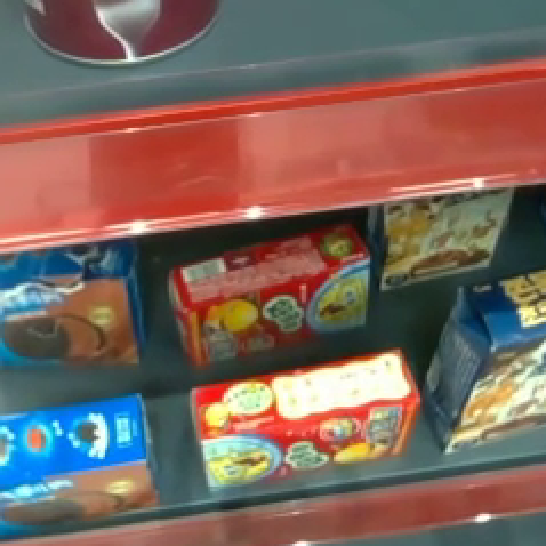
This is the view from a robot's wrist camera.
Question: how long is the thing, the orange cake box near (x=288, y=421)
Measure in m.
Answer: 0.132

